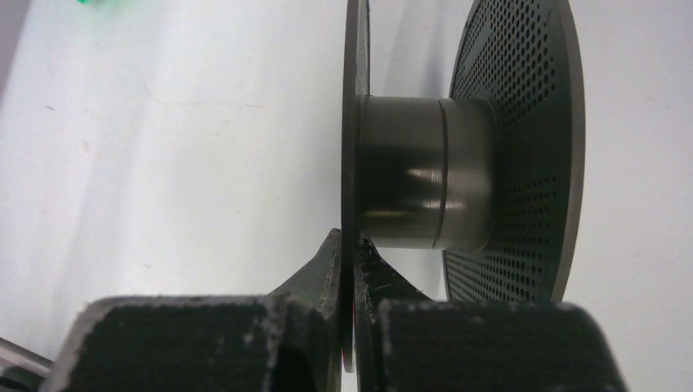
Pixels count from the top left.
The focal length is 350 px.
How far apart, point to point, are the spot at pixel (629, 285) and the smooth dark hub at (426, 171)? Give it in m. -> 0.186 meters.
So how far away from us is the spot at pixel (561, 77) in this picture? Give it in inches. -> 4.6 inches.
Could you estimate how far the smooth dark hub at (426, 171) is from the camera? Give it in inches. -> 6.8 inches.
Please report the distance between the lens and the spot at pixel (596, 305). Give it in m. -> 0.244 meters.
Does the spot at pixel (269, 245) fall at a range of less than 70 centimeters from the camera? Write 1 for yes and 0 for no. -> 1
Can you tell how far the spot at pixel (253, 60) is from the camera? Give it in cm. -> 35.5 centimeters.
